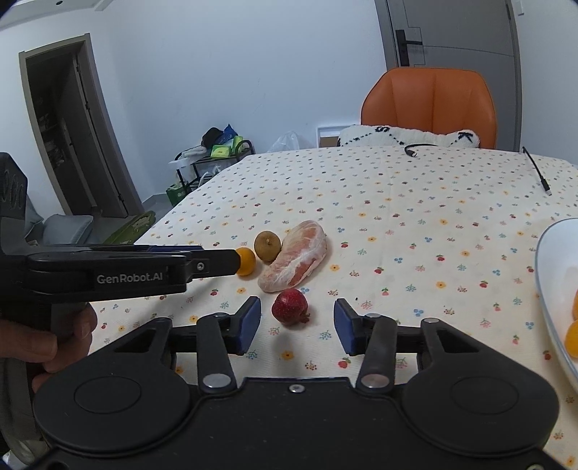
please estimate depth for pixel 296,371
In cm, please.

About 15.4 centimetres.

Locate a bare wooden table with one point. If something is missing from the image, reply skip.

skip

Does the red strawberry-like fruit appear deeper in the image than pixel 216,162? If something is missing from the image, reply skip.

Nope.

